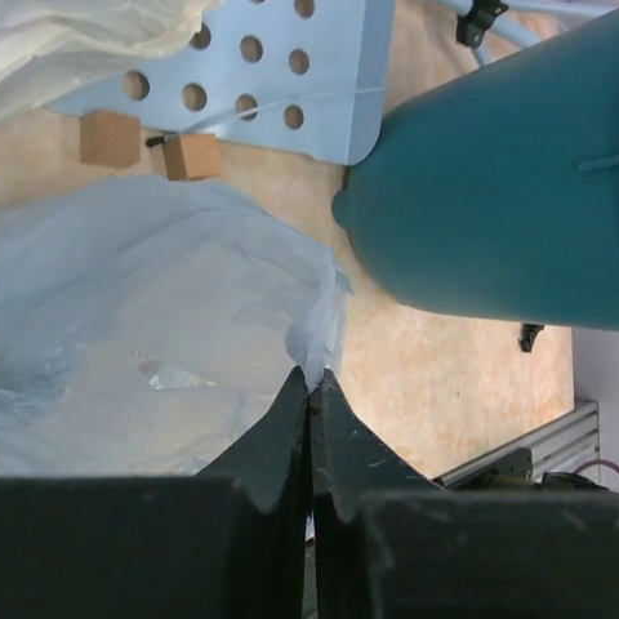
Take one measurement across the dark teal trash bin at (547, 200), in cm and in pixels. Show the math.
Actual size ≈ 19.2 cm
Edges: (546, 41), (546, 323)
Apparent size = 323 - 41 = 282 px
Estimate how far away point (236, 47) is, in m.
0.42
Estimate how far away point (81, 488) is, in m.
0.03
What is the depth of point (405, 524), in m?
0.03
